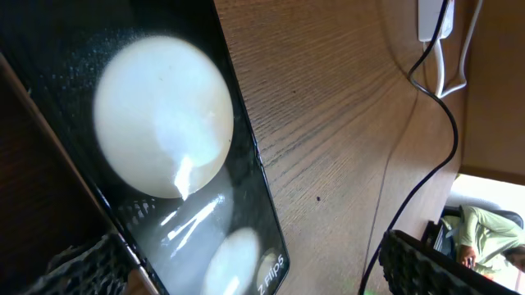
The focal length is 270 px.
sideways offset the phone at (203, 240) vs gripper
Approximately 2.4 cm to the left.
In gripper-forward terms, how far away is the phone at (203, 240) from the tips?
About 1.0 cm along the axis.
